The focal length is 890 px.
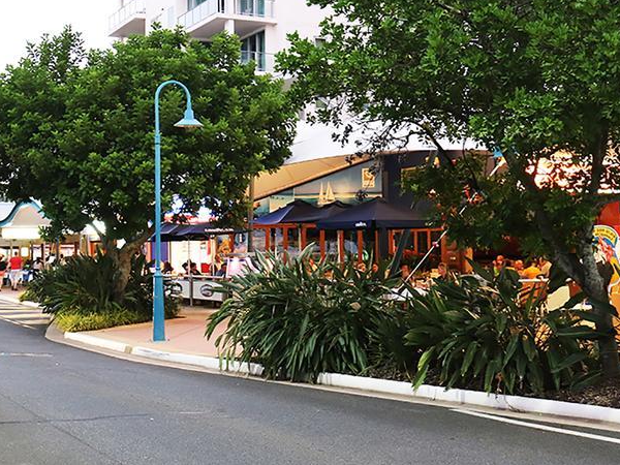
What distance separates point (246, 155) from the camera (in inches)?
843

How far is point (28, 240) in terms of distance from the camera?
46.3 m

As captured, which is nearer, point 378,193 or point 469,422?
point 469,422

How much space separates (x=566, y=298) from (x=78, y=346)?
31.5 feet

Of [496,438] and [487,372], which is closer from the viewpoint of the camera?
[496,438]

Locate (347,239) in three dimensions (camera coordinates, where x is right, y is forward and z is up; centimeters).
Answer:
(110, 2637, -20)

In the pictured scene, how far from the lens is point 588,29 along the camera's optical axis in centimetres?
918

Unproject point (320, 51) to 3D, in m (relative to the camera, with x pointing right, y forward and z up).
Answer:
(0.13, 11.15, 2.25)

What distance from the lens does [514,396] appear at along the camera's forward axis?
10177 millimetres

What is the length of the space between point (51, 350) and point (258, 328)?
5.48 m

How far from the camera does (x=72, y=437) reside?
8.28 m

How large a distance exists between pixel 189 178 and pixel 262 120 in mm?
2220

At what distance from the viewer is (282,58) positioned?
11.6m

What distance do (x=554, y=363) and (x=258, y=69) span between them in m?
35.1

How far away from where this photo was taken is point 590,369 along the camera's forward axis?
34.8 feet

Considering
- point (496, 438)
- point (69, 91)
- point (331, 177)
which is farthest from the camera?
point (331, 177)

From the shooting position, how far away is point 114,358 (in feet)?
51.8

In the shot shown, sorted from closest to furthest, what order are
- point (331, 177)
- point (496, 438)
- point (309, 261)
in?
1. point (496, 438)
2. point (309, 261)
3. point (331, 177)

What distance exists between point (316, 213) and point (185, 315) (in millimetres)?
5227

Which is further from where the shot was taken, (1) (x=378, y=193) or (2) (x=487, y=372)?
(1) (x=378, y=193)

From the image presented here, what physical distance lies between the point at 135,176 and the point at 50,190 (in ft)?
12.0

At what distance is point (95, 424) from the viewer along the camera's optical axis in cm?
896

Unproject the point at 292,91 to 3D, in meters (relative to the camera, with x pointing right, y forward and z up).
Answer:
(-0.23, 11.80, 1.85)
